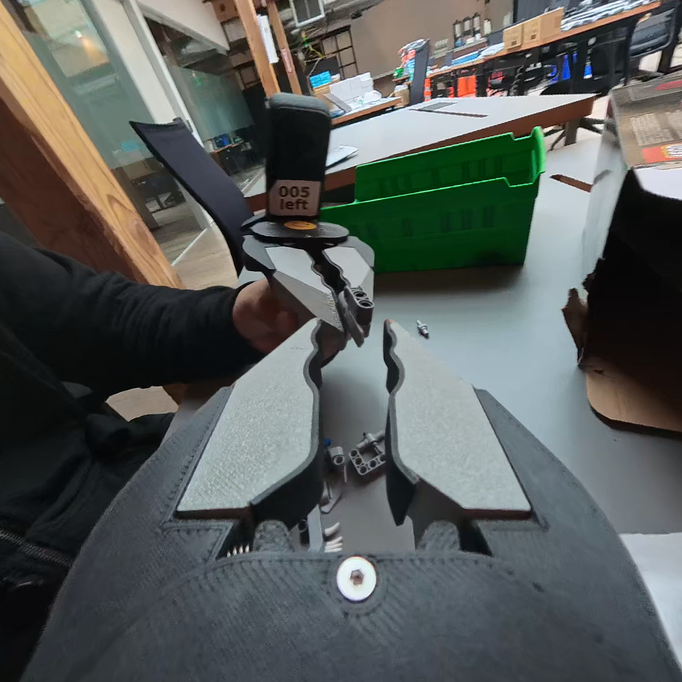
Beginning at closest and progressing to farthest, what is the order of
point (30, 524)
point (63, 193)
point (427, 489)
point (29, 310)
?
1. point (427, 489)
2. point (30, 524)
3. point (29, 310)
4. point (63, 193)

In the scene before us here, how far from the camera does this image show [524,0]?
4674 mm

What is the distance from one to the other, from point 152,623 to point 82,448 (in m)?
0.403

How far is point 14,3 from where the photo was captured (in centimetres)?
277.2

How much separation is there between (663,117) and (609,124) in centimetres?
7.1

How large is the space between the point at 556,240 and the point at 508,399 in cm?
27.7

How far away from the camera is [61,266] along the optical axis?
38.2 centimetres

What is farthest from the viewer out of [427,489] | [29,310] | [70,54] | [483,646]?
[70,54]

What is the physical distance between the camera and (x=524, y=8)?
471.0 centimetres

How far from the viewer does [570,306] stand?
0.777ft

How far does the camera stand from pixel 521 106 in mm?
770

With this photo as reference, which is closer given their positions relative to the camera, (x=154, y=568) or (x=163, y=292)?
(x=154, y=568)

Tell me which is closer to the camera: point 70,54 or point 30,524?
point 30,524

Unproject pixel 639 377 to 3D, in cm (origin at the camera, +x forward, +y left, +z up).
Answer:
(22.3, -21.4, -2.7)

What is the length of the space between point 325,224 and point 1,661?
401 millimetres

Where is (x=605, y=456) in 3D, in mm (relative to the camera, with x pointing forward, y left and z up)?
(192, -164, -72)

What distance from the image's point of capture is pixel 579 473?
0.617ft

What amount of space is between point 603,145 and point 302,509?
0.415 m

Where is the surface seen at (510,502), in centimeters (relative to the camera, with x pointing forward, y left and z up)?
(6.2, -3.4, -3.2)

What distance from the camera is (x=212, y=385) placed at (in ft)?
1.227

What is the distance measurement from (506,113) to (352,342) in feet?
2.496

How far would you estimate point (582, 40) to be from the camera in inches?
90.83

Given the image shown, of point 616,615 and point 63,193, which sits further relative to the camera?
point 63,193
